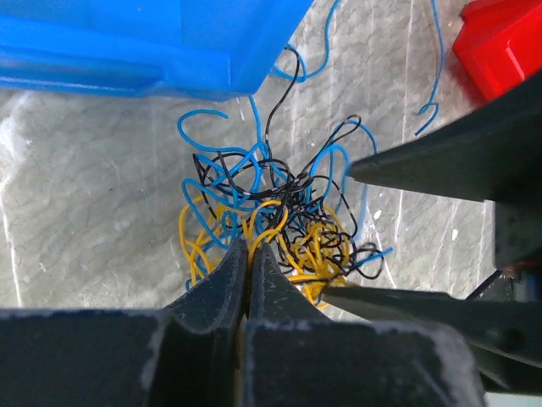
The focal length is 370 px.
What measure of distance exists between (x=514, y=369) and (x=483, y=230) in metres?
0.262

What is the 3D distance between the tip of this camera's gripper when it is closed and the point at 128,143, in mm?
88

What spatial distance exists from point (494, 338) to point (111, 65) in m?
0.154

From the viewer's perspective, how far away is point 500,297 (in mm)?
393

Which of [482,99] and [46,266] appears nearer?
[46,266]

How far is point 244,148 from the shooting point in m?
0.217

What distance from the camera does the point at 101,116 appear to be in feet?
0.577

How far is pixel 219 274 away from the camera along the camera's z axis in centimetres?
10.5

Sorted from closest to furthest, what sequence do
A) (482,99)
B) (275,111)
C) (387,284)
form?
(275,111)
(387,284)
(482,99)

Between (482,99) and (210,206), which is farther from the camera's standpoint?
(482,99)

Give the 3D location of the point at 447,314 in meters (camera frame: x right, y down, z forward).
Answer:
(0.062, 0.039, 0.128)

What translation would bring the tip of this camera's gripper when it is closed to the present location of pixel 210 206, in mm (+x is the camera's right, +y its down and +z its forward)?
(-28, -17, 59)

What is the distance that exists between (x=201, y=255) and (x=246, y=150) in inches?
2.63

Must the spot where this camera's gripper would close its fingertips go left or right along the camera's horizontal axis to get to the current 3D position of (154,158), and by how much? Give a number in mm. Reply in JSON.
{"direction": "left", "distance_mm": 54}

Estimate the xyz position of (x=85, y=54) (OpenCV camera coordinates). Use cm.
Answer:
(-6.1, -4.9, 11.9)

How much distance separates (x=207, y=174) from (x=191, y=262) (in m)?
0.050

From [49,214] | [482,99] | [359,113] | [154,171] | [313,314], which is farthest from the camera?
[482,99]

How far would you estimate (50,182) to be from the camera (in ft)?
0.550

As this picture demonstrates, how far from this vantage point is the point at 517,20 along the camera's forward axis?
0.848ft

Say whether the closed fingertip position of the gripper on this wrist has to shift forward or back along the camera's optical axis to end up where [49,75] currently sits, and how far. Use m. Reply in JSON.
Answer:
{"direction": "back", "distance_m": 0.023}

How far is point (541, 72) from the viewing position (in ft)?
0.462

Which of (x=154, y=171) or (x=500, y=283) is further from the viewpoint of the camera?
(x=500, y=283)

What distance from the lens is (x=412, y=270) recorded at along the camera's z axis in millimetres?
312

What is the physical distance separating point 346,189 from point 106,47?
184mm

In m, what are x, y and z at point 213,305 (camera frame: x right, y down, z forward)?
(-0.013, 0.023, 0.083)

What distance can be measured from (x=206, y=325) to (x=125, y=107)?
145mm

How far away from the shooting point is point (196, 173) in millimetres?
203
